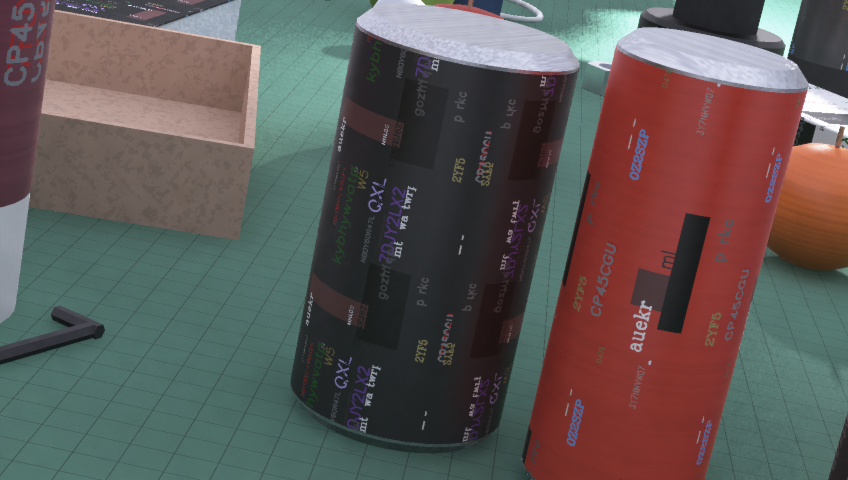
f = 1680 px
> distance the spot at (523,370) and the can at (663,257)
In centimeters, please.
14.0 cm
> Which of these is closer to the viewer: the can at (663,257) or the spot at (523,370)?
The can at (663,257)
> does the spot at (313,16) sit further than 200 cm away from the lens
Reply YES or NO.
NO
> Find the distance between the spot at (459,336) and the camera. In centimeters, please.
48.0 cm
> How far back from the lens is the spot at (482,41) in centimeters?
46.6 cm
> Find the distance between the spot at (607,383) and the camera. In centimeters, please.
45.9 cm
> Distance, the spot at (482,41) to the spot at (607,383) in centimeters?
10.1 cm
